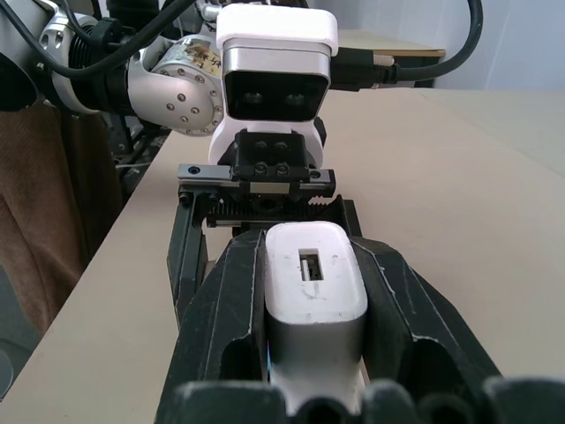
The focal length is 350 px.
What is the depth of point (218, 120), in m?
0.24
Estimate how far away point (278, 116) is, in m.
0.15
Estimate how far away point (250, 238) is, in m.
0.09
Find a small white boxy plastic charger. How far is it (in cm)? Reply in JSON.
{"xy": [314, 287], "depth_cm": 7.6}
